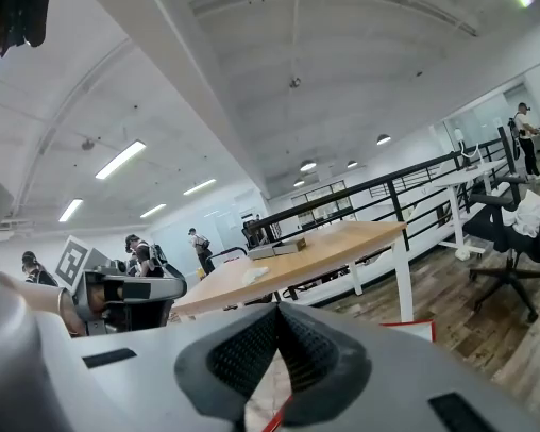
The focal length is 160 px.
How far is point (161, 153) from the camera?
3.648 metres

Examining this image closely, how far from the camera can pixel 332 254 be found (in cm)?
62.8

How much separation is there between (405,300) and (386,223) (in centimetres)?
43.9

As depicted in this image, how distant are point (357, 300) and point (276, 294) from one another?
0.798 metres

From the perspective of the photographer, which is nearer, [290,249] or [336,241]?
[336,241]

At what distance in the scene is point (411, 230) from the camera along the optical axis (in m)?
1.536

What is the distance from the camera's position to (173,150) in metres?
3.791

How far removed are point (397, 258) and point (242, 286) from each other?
2.489 ft

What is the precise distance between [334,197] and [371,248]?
945 mm

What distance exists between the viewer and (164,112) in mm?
2489

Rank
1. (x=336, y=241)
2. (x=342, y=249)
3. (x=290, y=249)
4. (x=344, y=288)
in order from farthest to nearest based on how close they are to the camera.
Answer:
(x=344, y=288), (x=290, y=249), (x=336, y=241), (x=342, y=249)

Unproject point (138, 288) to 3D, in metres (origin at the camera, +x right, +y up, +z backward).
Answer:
(-0.156, -0.083, -0.151)

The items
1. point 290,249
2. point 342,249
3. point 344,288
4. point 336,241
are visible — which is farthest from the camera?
point 344,288

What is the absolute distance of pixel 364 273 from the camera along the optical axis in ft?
4.950

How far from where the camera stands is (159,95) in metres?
2.090

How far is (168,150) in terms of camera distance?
3676 millimetres

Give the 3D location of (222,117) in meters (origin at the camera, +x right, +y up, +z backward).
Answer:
(-0.513, 1.055, -1.564)

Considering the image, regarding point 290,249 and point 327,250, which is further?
point 290,249

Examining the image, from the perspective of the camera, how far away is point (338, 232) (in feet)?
3.222

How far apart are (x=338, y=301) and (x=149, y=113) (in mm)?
4088

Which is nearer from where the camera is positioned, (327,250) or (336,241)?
(327,250)

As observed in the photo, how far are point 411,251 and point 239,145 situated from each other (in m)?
2.696

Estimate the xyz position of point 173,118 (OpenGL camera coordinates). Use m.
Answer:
(-1.964, 1.988, -2.774)
